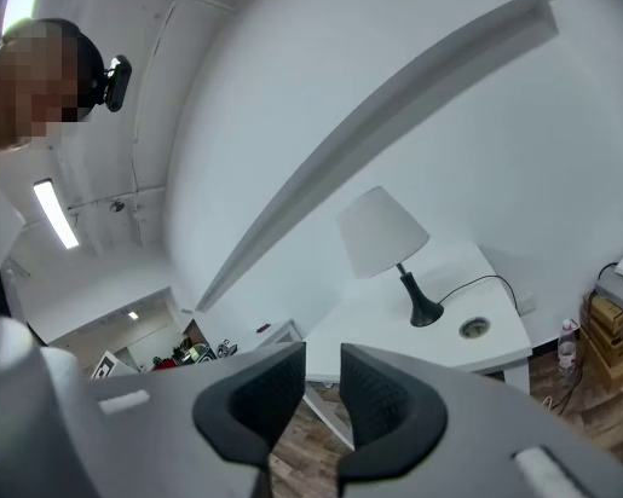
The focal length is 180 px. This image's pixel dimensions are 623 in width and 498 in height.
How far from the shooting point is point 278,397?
0.255 feet

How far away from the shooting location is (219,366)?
7.2 cm

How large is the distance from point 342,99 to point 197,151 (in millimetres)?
1426

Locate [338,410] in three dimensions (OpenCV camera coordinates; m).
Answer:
(0.180, 1.193, 1.062)

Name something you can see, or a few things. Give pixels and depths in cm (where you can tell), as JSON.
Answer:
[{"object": "bottle", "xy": [567, 346]}, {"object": "lamp", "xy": [381, 230], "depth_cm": 37.5}]

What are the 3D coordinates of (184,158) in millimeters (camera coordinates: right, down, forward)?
(-1336, -945, 1611)

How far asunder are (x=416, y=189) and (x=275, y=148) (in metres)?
0.728

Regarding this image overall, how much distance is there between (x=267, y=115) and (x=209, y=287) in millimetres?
1911

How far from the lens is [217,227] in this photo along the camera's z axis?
4.828 feet

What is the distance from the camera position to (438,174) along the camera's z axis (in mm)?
604

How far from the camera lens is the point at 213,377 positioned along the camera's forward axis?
0.203 ft

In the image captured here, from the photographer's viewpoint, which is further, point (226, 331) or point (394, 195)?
point (226, 331)

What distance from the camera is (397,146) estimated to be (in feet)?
2.192

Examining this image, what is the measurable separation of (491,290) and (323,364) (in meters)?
0.509

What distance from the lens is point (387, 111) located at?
635 mm

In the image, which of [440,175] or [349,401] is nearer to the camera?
[349,401]

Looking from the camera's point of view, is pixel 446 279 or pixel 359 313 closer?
pixel 446 279

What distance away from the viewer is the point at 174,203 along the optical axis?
2045mm
